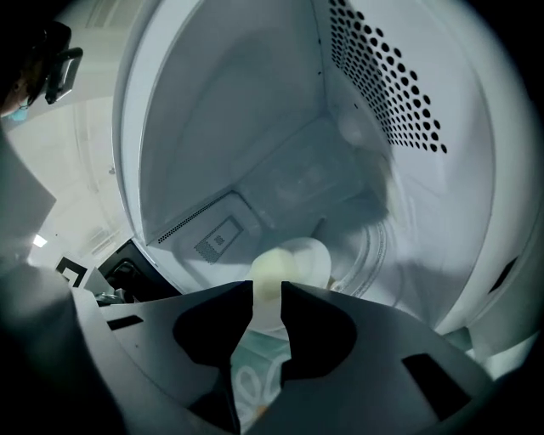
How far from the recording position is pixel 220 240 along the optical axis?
10.67 inches

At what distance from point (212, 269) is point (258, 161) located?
246mm

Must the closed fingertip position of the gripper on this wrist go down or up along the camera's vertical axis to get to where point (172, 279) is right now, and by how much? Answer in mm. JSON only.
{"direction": "down", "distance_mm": 54}

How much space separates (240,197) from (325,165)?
222 millimetres

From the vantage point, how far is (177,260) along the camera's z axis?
0.18m

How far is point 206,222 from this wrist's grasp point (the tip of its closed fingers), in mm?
205

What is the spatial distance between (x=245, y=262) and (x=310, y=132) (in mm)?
296

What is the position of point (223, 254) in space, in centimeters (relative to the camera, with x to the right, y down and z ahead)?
(-11.3, 8.8, 26.2)

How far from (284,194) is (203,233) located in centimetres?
19.9

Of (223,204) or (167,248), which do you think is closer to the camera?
(167,248)

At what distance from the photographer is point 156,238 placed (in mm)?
158

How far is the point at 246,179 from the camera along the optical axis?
1.009 feet

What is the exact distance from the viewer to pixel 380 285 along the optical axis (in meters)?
0.09

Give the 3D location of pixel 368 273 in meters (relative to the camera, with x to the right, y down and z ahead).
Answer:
(0.092, 0.058, 0.101)

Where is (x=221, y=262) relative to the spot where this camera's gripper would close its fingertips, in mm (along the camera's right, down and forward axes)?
(-107, 51, 144)

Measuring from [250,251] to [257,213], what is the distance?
0.346ft

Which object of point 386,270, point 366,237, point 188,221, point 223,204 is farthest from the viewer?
point 223,204

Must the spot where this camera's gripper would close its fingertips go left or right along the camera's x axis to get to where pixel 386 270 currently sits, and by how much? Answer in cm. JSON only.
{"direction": "right", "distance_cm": 11.1}

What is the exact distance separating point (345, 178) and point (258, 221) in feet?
0.77

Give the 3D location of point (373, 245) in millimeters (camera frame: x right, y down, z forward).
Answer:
(112, 35, 121)

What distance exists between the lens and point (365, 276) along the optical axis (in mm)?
101

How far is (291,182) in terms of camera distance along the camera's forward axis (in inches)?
10.86

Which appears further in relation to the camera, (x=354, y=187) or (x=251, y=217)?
(x=251, y=217)

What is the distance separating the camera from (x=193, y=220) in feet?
0.74

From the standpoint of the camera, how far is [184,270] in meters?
0.18

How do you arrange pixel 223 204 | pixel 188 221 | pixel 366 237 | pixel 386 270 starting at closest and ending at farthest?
pixel 386 270, pixel 366 237, pixel 188 221, pixel 223 204

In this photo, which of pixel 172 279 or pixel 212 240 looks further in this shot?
pixel 212 240
